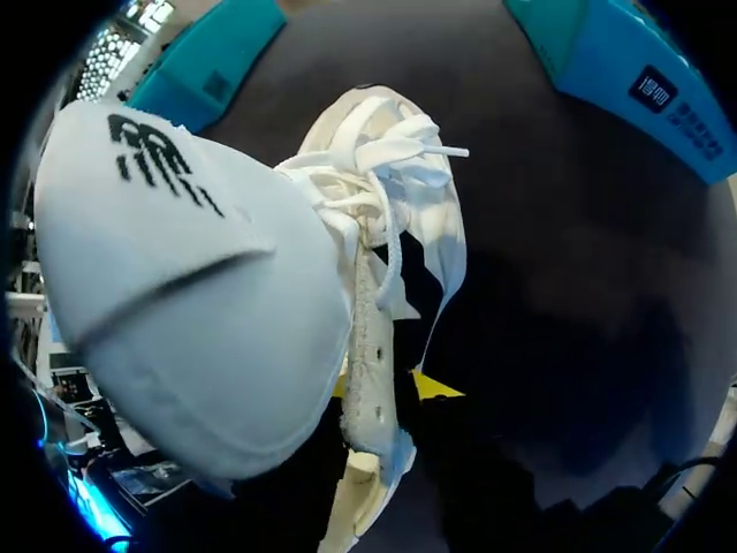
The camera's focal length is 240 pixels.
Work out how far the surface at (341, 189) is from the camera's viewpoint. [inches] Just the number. 3.5
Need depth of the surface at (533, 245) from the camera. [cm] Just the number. 14.7
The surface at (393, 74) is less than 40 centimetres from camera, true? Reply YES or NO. YES
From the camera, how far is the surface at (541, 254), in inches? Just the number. 5.7
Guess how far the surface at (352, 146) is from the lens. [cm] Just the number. 8.4
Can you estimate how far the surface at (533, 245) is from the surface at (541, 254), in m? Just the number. 0.008
